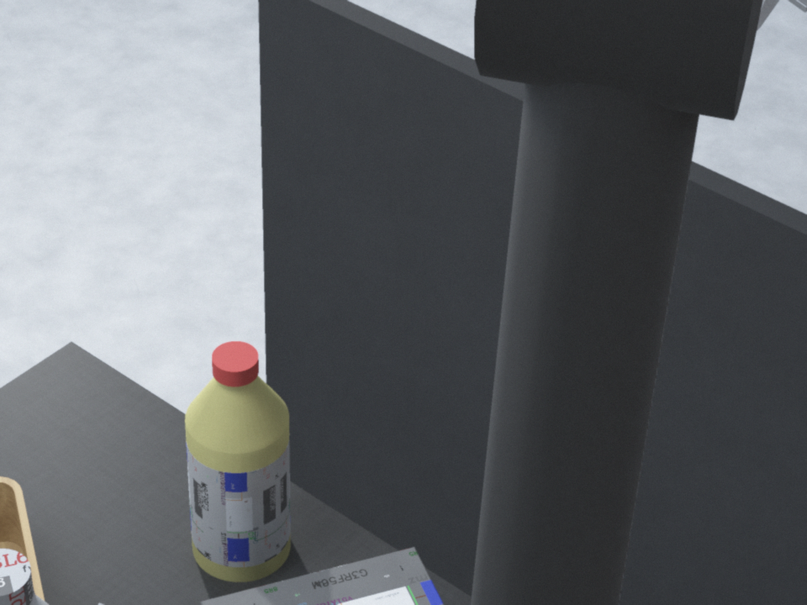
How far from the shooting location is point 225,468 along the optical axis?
1237 millimetres

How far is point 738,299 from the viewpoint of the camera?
1327 millimetres

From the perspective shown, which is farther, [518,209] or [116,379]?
[116,379]

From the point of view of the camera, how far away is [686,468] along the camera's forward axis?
1.448 metres

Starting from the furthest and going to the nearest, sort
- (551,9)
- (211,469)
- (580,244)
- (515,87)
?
(515,87) → (211,469) → (580,244) → (551,9)

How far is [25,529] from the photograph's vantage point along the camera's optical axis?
125.3 centimetres

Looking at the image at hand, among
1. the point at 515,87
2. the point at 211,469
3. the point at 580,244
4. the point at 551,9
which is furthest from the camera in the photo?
the point at 515,87

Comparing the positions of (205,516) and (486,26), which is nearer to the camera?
(486,26)

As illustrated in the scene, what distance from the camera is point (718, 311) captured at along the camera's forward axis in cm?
134.6

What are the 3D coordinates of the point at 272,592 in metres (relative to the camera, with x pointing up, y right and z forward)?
(-0.181, -0.082, 1.189)

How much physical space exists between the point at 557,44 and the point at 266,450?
676 mm

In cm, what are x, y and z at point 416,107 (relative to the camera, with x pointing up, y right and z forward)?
(14.9, 1.0, 144.9)

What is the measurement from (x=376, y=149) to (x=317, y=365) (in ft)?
0.894

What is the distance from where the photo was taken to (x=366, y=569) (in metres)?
1.207

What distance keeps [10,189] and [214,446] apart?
1.802 metres

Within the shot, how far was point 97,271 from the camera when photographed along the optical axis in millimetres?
2794

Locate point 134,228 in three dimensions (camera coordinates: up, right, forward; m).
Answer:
(0.112, -0.406, 2.877)

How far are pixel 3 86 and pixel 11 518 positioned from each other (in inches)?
77.31

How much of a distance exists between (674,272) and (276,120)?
1.272 feet

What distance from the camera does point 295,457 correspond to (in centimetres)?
180.0

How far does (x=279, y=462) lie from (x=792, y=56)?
88.76 inches

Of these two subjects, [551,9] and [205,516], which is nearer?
[551,9]

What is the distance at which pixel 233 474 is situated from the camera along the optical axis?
123.9 cm
